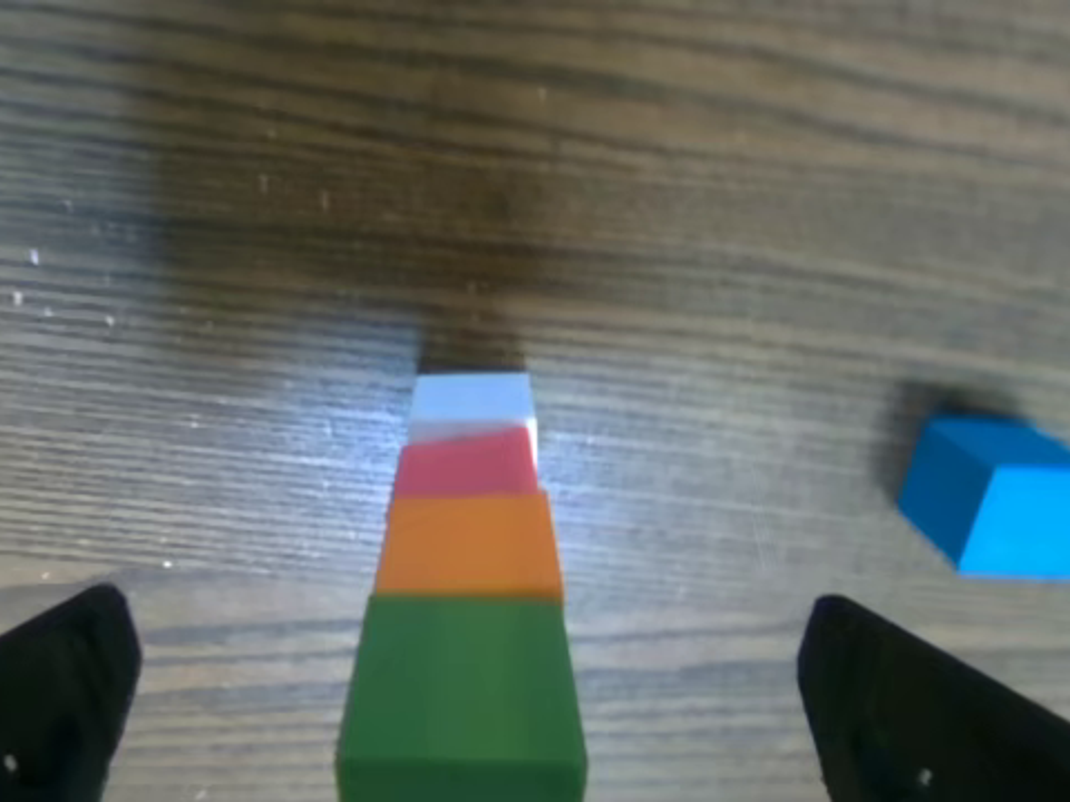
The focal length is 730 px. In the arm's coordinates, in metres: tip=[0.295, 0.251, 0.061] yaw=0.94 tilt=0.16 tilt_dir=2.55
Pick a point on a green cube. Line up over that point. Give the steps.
Green cube: pixel (462, 734)
Spot straight below the gripper: (464, 632)
Error right in the image: about 0.000 m
Error up in the image: about 0.005 m (measured in the arm's xy plane; from this camera angle, the point appears below the landing spot)
Image right, in the arm's axes = (cos(yaw), sin(yaw)) = (cos(0.94), sin(0.94)) = (0.590, 0.808)
Image up, in the arm's axes = (-sin(yaw), cos(yaw)) = (-0.808, 0.590)
Move = error right * image right + error up * image up = 0.000 * (0.590, 0.808) + 0.005 * (-0.808, 0.590) = (-0.004, 0.003) m
Goal = tip + move = (0.295, 0.251) + (-0.004, 0.003) = (0.291, 0.254) m
Distance to move = sqrt((-0.004)^2 + 0.003^2) = 0.005 m
Lined up before the move (within 0.02 m)? 0.005 < 0.02, so yes
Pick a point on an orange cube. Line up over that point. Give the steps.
Orange cube: pixel (469, 546)
Spot straight below the gripper: (464, 632)
Error right in the image: about 0.000 m
Error up in the image: about 0.008 m
Image right, in the arm's axes = (cos(yaw), sin(yaw)) = (cos(0.94), sin(0.94)) = (0.590, 0.808)
Image up, in the arm's axes = (-sin(yaw), cos(yaw)) = (-0.808, 0.590)
Move = error right * image right + error up * image up = 0.000 * (0.590, 0.808) + 0.008 * (-0.808, 0.590) = (-0.006, 0.005) m
Goal = tip + move = (0.295, 0.251) + (-0.006, 0.005) = (0.289, 0.256) m
Distance to move = sqrt((-0.006)^2 + 0.005^2) = 0.008 m
Lined up before the move (within 0.02 m)? 0.008 < 0.02, so yes
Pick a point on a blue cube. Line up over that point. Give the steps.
Blue cube: pixel (1008, 497)
Spot straight below the gripper: (464, 632)
Error right in the image: about 0.111 m
Error up in the image: about -0.003 m
Image right, in the arm's axes = (cos(yaw), sin(yaw)) = (cos(0.94), sin(0.94)) = (0.590, 0.808)
Image up, in the arm's axes = (-sin(yaw), cos(yaw)) = (-0.808, 0.590)
Move = error right * image right + error up * image up = 0.111 * (0.590, 0.808) + (-0.003) * (-0.808, 0.590) = (0.068, 0.088) m
Goal = tip + move = (0.295, 0.251) + (0.068, 0.088) = (0.363, 0.339) m
Distance to move = sqrt(0.068^2 + 0.088^2) = 0.111 m
Lined up before the move (within 0.02 m)? 0.111 >= 0.02, so no
